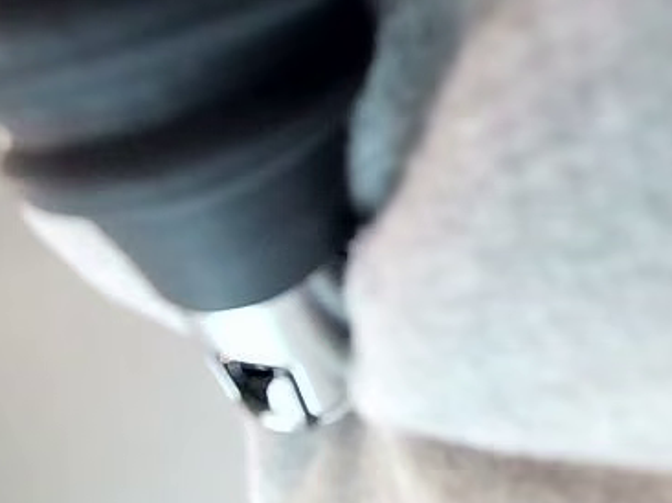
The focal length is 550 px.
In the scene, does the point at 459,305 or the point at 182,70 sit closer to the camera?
the point at 182,70

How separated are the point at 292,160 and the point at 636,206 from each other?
0.043m

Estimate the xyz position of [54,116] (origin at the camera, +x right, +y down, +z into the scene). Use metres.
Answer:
(-0.036, -0.018, 0.073)

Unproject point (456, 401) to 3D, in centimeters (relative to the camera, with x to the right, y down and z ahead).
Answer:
(1.8, 2.3, 8.4)

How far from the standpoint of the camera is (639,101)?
65mm

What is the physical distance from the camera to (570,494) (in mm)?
82

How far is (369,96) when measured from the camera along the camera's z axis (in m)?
0.073

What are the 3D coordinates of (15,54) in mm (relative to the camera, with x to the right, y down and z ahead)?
(-36, -23, 64)

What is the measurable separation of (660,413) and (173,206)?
7.0 cm

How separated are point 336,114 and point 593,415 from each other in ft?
0.176

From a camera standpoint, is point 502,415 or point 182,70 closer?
point 182,70

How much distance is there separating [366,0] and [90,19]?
0.096 ft

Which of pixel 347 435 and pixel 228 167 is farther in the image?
pixel 347 435

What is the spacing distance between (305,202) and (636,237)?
0.140 ft

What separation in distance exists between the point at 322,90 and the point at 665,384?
5.8cm

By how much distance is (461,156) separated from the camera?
78 millimetres

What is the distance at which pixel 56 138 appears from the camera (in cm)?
7.6

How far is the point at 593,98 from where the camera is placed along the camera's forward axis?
0.067 meters

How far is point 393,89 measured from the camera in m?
0.081

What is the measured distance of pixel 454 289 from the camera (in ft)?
0.260

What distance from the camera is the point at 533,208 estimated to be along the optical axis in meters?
0.073
